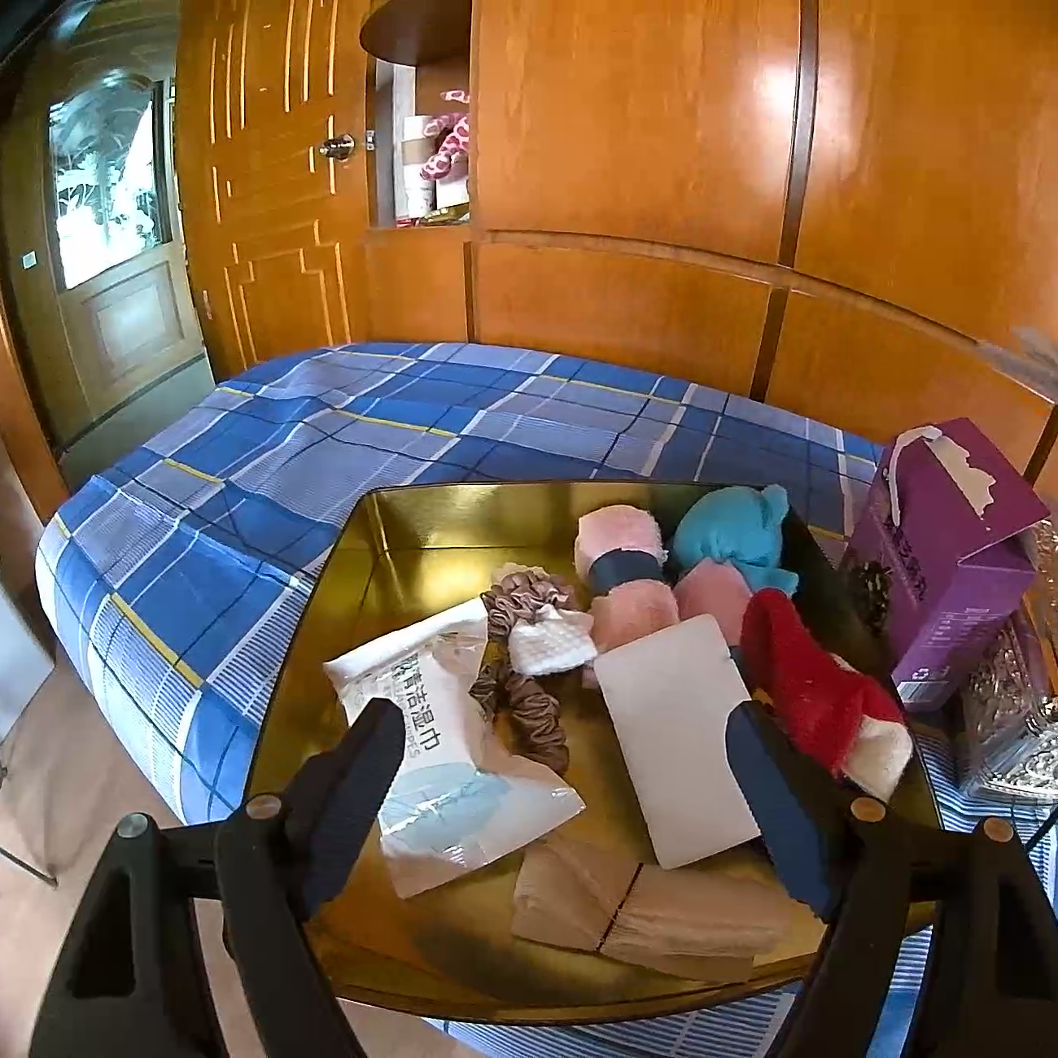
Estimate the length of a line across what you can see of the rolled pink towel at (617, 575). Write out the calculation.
Actual span ~ 4.2 cm
Opposite edges: (589, 583), (661, 565)
Span in pixels = sqrt((661 - 589)**2 + (583 - 565)**2) = 74 px
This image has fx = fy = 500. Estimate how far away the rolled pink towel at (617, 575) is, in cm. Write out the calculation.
Distance = focal length * actual span / span in pixels = 500 * 4.2 / 74 = 28.4 cm
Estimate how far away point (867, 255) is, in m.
0.371
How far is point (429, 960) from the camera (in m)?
0.153
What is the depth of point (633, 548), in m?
0.281
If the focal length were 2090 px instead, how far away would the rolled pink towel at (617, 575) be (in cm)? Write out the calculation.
Distance = focal length * actual span / span in pixels = 2090 * 4.2 / 74 = 118.6 cm
